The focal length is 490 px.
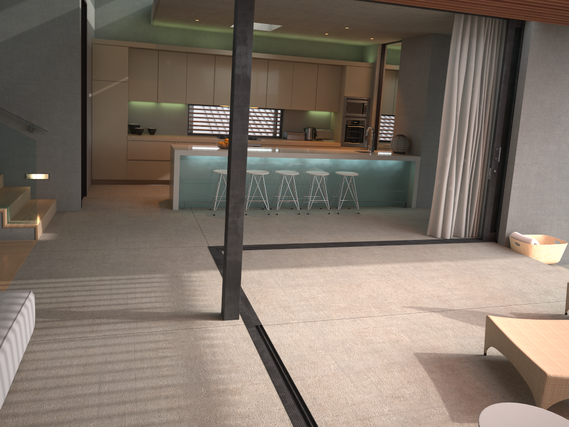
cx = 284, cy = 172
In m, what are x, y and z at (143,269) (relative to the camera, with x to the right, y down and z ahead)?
(-1.37, 0.95, 4.79)

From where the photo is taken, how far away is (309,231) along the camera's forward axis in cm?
659

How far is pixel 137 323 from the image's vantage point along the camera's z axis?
12.0 ft

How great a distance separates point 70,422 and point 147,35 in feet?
26.1

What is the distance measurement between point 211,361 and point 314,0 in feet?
14.7

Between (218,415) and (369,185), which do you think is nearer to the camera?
(218,415)

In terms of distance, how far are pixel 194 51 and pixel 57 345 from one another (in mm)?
6641

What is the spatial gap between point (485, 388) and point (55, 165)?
19.3 feet

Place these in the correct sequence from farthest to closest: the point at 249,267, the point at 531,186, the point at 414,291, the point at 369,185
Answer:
the point at 369,185 > the point at 531,186 > the point at 249,267 > the point at 414,291

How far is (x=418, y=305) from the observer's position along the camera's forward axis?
14.3 feet

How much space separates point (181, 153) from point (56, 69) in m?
2.00

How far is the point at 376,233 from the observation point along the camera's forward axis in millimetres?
6681

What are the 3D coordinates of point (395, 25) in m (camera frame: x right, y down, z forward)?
(1.72, -2.27, 7.60)

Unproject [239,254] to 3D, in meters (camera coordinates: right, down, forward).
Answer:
(-0.34, 0.63, 3.75)

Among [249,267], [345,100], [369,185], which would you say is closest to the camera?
[249,267]

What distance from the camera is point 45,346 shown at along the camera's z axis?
3.26m

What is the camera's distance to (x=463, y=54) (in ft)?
20.7

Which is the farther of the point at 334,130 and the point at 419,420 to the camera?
the point at 334,130

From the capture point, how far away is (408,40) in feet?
28.9

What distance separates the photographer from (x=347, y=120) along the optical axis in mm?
10119

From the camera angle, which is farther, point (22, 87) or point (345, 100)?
point (345, 100)

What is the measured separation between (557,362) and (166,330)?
2579 mm

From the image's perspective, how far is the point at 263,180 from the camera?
7816 mm
